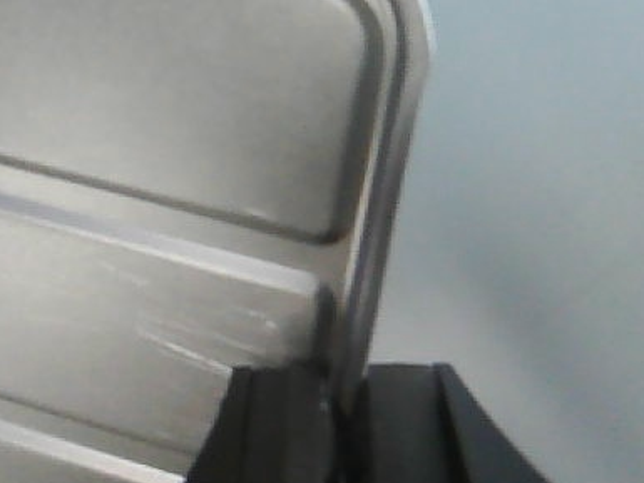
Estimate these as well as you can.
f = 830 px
The spot at pixel (286, 383) appears at a camera distance of 4.0 inches.
The spot at pixel (86, 370) appears at a camera distance of 5.1 inches.
The spot at pixel (136, 64) appears at a camera distance of 4.7 inches.
The spot at pixel (156, 291) appears at a camera distance of 4.9 inches.
The spot at pixel (76, 172) appears at a camera distance of 4.8 inches.
The spot at pixel (176, 236) appears at a camera distance of 4.8 inches.
The estimated depth of the spot at pixel (131, 360) from the camera is 5.1 inches.
